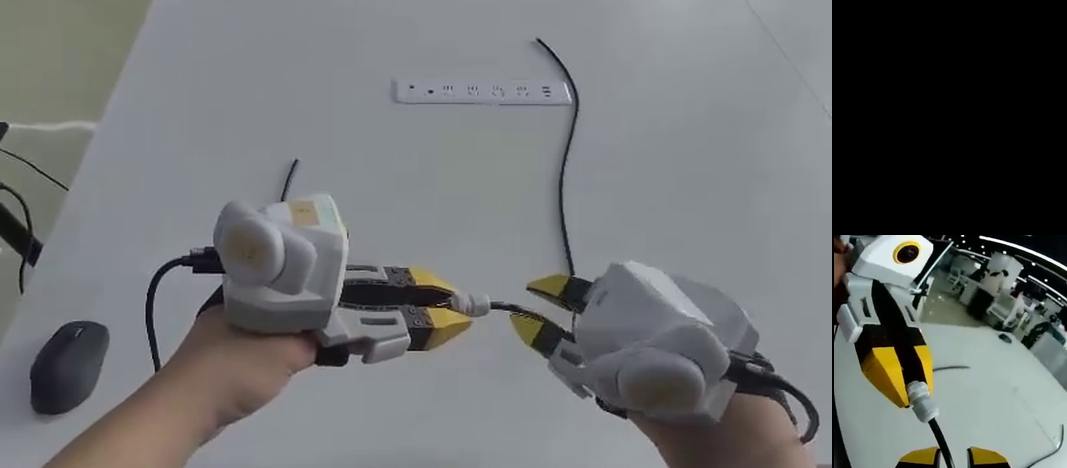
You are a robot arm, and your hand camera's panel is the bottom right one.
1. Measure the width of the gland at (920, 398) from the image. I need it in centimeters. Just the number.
1.7
